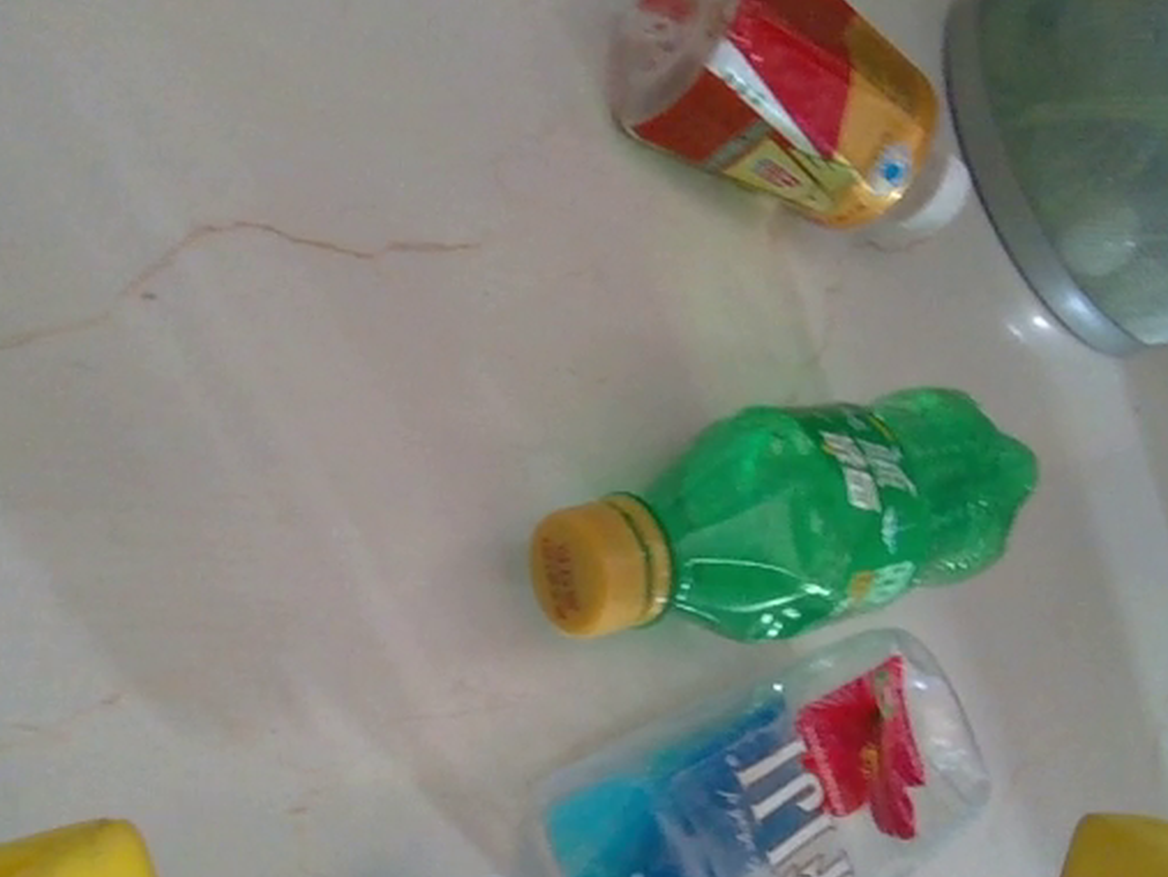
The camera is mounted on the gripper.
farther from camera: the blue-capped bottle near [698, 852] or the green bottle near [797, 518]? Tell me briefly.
The green bottle is the more distant one.

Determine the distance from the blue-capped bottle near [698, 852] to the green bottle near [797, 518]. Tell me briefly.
Somewhere around 3.2 inches.

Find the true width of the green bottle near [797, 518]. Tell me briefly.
Around 2.2 inches across.

